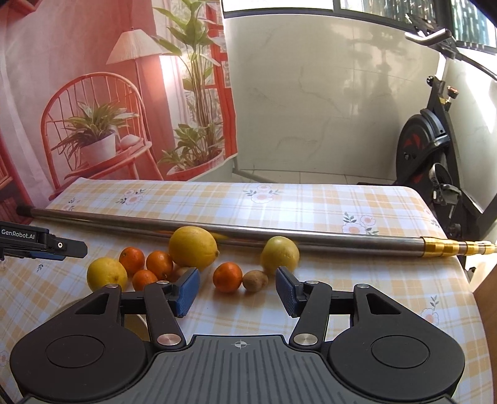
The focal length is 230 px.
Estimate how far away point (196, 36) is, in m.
0.772
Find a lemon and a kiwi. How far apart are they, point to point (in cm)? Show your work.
Lemon: at (106, 274), depth ≈ 24.0 cm
Kiwi: at (255, 280), depth ≈ 25.1 cm
Offset in the image plane ≈ 17.7 cm
Depth offset = 25.1 - 24.0 = 1.1 cm
Straight-line distance = √(offset in the image plane² + depth offset²) = √(17.7² + 1.1²) = 17.7 cm
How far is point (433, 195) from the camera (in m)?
0.512
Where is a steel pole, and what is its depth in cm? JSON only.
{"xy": [248, 234], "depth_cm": 30.5}
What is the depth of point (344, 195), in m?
0.397
